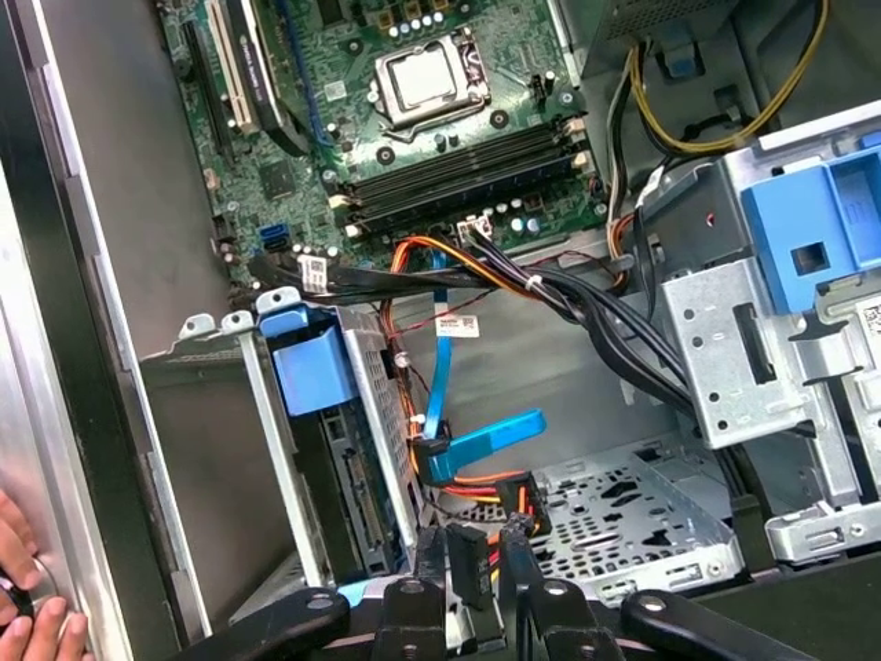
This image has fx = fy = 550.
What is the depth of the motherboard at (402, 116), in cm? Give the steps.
Real size: about 25.0 cm
Opposite edges: (195, 145), (580, 93)
Apparent size = sqrt((580 - 195)^2 + (145 - 93)^2) = 388 px
Distance = focal length * real size / apparent size = 550 * 25.0 / 388 = 35.4 cm
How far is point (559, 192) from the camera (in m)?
0.34
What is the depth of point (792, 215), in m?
0.18
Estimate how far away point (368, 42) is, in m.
0.35
